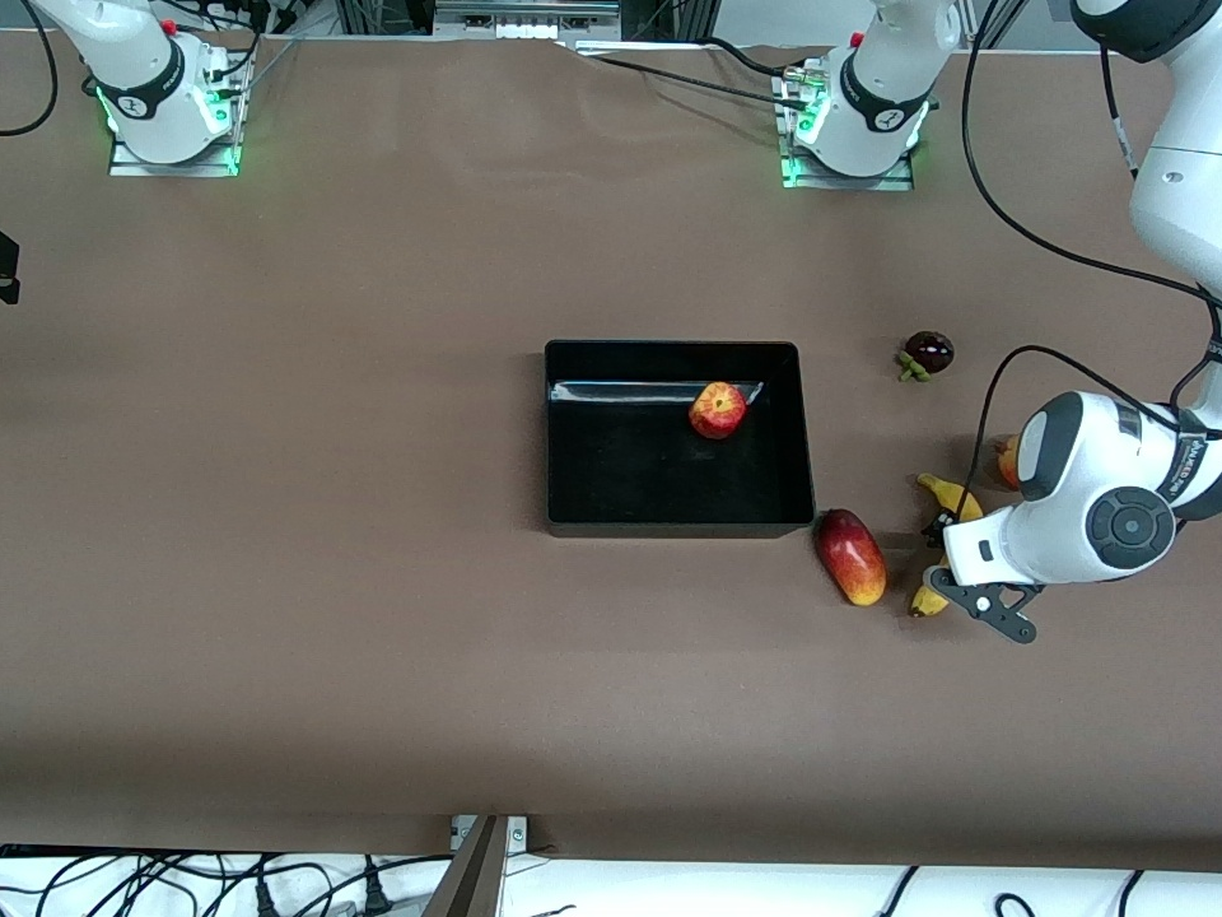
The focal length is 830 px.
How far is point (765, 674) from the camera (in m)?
1.021
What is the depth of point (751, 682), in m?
1.020
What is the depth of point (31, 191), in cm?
124.9
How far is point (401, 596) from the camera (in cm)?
105.3
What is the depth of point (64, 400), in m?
1.138
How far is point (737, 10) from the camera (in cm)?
222.8
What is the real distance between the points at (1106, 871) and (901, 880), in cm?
23.5
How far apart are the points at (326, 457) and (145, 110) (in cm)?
56.4
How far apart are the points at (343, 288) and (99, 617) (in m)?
0.544
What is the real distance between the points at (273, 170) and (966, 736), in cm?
122.3
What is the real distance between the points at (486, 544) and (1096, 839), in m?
0.792
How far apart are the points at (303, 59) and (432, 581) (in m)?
0.870
